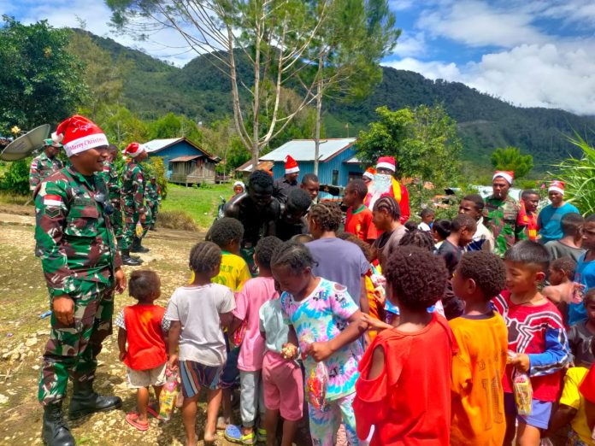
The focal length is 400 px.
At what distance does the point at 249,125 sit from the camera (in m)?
38.8

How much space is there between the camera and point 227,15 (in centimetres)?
880

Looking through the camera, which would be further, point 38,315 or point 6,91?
point 6,91

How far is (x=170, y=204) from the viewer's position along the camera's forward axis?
18.7 m

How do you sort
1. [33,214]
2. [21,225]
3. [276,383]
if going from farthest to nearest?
[33,214], [21,225], [276,383]

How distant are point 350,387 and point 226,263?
1355 mm

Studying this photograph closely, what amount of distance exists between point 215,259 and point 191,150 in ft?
131

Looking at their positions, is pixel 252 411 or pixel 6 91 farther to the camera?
pixel 6 91

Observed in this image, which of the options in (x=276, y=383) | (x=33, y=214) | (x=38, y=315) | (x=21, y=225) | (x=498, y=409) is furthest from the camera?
(x=33, y=214)

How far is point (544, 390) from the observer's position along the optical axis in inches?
87.7

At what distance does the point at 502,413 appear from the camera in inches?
77.0

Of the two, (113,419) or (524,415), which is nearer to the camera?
(524,415)

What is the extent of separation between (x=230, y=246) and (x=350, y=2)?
11.7 metres

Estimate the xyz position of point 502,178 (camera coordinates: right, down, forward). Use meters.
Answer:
(2.46, -0.54, 4.80)

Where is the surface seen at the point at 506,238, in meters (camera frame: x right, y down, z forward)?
(2.45, 0.19, 4.68)

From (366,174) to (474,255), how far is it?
4.70 meters

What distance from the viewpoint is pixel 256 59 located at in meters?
9.54

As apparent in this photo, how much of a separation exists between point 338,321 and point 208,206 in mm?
17638

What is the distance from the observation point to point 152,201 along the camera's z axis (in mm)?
7316

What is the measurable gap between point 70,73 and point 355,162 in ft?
64.1

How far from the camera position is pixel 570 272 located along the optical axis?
10.6ft

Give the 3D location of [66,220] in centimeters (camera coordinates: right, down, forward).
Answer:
(-155, -1, 268)

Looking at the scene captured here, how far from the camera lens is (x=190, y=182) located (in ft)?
126
